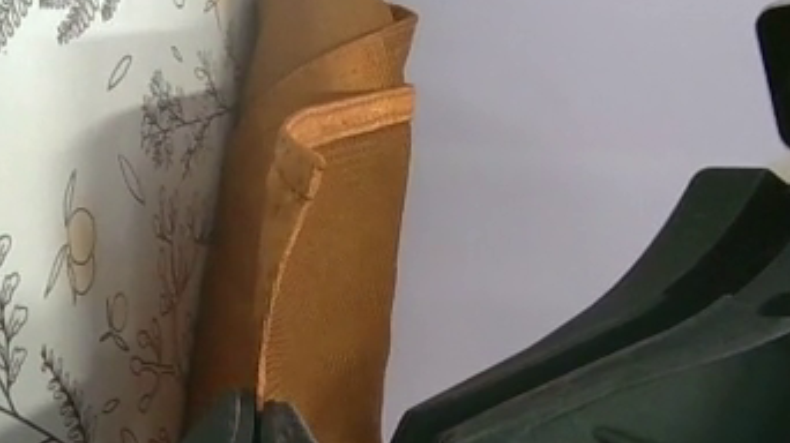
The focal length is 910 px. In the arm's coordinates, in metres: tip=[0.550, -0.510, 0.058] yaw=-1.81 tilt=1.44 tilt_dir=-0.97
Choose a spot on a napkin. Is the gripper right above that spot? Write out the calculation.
Napkin: at (317, 208)
Going straight down, the gripper lands at: (110, 412)
Error right in the image: about 0.023 m
Error up in the image: about 0.036 m
Image right, in the arm's axes = (cos(yaw), sin(yaw)) = (cos(-1.81), sin(-1.81)) = (-0.237, -0.972)
Image up, in the arm's axes = (-sin(yaw), cos(yaw)) = (0.972, -0.237)
Move = error right * image right + error up * image up = 0.023 * (-0.237, -0.972) + 0.036 * (0.972, -0.237) = (0.030, -0.031) m
New position = tip + move = (0.550, -0.510) + (0.030, -0.031) = (0.580, -0.541) m
Length of the move = sqrt(0.030^2 + (-0.031)^2) = 0.043 m
Lined up (within 0.02 m)? 0.043 >= 0.02, so no
